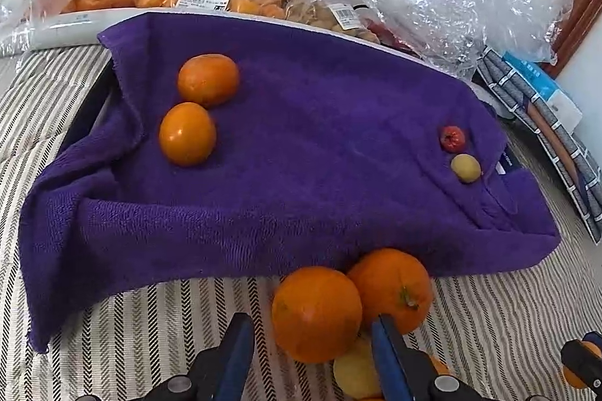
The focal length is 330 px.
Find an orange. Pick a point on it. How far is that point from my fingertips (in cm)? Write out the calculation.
Where the fingertips would meet: at (312, 323), depth ≈ 13.1 cm
Orange: at (316, 309), depth ≈ 11.8 cm
Forward = object depth − fingertip depth = 11.8 − 13.1 = -1.3 cm
Right of the fingertips ≈ 0.2 cm
Down from the fingertips ≈ -0.9 cm
Distance = √(forward² + right² + down²) = √((-1.3)² + 0.2² + (-0.9)²) = 1.6 cm
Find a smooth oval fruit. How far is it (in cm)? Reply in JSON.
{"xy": [186, 129], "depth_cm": 15.2}
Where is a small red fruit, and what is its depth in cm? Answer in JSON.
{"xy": [452, 139], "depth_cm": 25.2}
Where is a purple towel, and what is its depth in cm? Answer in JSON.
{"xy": [328, 163], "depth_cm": 20.2}
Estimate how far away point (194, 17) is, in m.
0.21
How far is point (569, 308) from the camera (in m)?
0.22
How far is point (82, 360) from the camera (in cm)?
10.6
